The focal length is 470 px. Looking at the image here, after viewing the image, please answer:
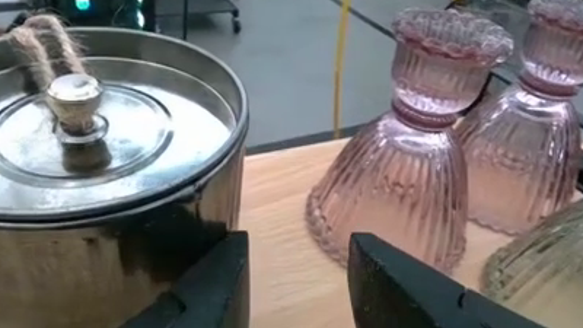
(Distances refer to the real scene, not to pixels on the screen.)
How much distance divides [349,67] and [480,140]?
2532 millimetres

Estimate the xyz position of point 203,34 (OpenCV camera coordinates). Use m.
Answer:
(-0.539, -0.789, 2.834)

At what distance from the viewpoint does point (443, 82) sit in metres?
0.162

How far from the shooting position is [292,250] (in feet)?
0.633

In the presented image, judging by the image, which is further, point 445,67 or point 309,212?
point 309,212

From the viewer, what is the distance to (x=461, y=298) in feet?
0.242

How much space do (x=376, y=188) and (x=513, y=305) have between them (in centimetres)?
6.3

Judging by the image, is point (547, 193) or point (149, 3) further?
point (149, 3)

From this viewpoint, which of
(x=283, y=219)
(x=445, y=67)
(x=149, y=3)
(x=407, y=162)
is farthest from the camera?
(x=149, y=3)

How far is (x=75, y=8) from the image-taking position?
2.110 m

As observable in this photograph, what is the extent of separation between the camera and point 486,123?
0.226 m

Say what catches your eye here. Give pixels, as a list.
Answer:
- silver holder (64, 174)
- pink flasks (465, 136)

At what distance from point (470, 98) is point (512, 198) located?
0.073m

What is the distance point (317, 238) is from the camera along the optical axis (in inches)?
7.84

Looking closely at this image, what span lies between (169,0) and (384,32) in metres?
1.398

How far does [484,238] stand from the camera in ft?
0.703

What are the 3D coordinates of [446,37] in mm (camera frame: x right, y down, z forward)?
(51, -42, 161)

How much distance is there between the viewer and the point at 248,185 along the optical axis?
0.222 meters
